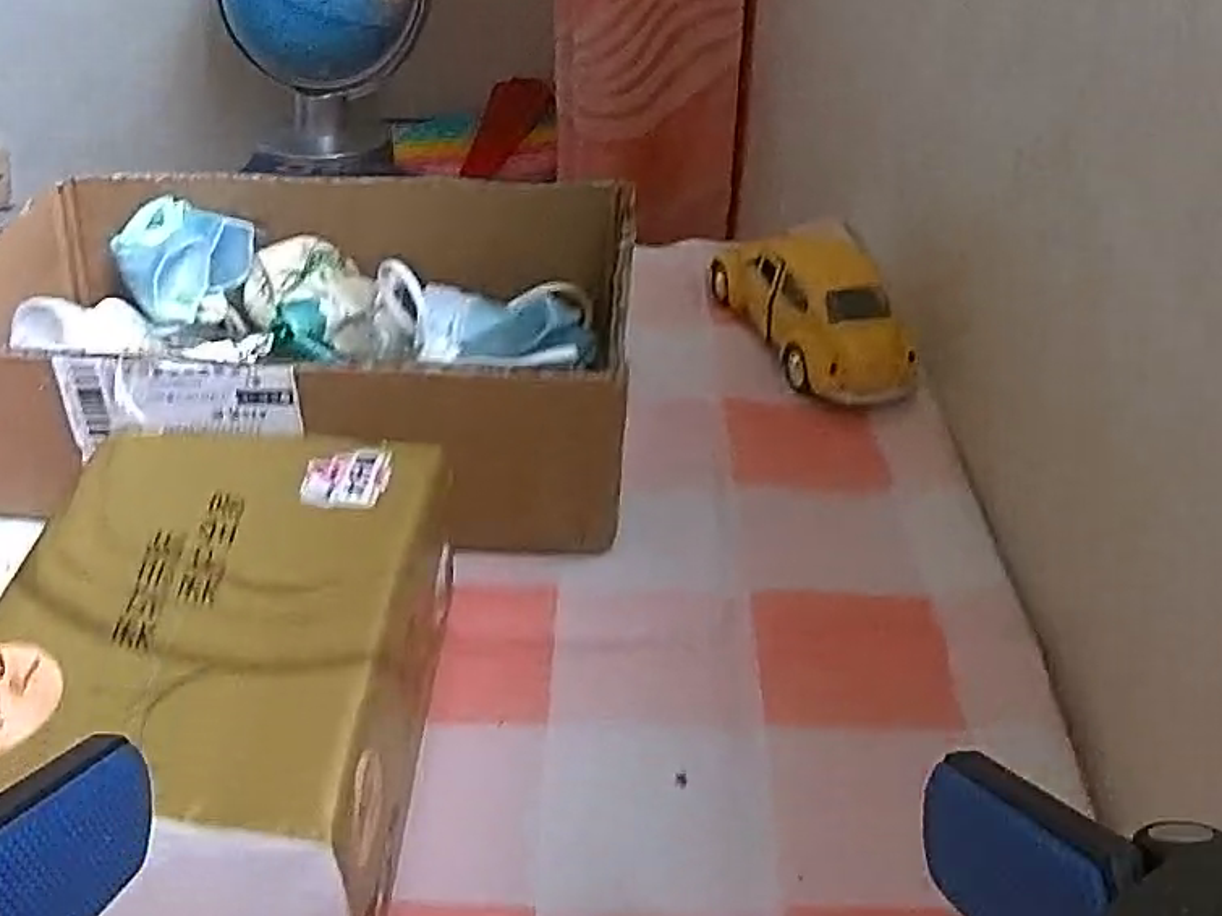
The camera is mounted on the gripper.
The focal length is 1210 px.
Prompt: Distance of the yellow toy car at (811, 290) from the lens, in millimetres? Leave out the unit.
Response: 443

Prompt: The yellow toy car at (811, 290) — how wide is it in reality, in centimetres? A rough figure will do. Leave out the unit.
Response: 5

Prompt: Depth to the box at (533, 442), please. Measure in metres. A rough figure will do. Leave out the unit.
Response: 0.34

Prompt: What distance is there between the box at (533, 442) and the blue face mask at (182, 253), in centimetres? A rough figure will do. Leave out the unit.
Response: 14

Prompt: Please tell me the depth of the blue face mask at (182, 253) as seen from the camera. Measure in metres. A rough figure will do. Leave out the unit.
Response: 0.39

